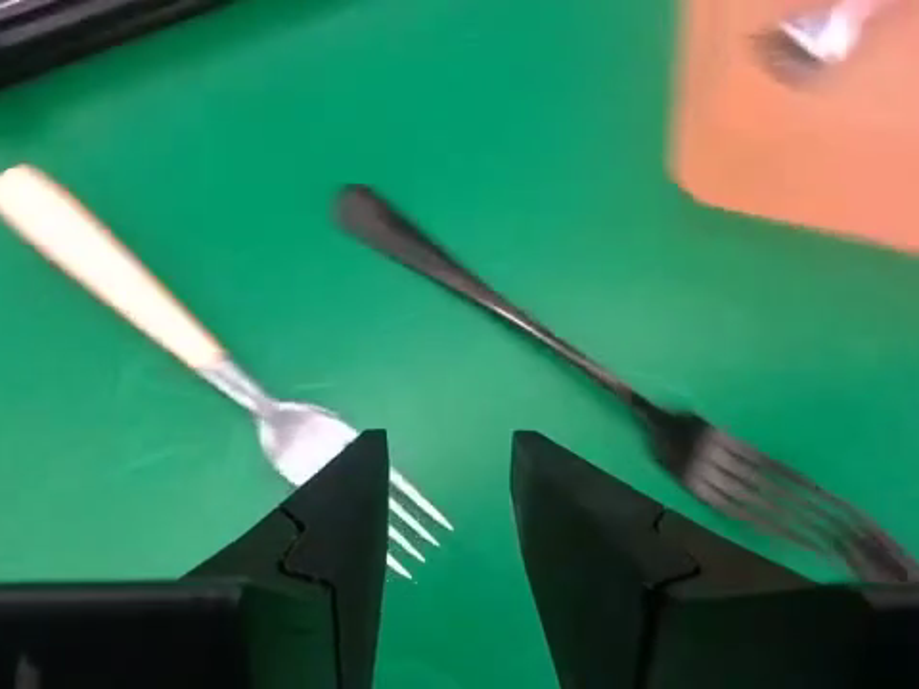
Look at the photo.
Looking at this image, is the orange tray near (852, 154) placed to the right or the left of the cream-handled fork near (303, 431)?
=> Right.
Looking at this image, would you say the gripper sits to the right of the black fork near (751, 487)?
=> No.
Picture-wise, is the cream-handled fork near (303, 431) up or down from the orange tray near (852, 154)?
=> Down.
The black fork near (751, 487) doesn't move. Which direction in the frame, up or down, does the orange tray near (852, 154) have to travel to reach it?
=> Down.
